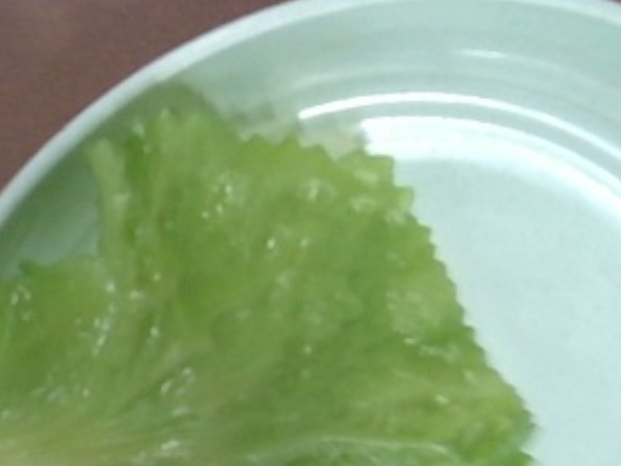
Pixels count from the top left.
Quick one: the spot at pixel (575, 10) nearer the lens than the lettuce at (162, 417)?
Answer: no
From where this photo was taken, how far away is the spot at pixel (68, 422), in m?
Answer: The camera is 0.135 metres from the spot at pixel (68, 422).
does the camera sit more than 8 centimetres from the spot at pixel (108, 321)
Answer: yes
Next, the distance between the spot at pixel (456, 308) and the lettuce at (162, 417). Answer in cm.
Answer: 6.0 centimetres
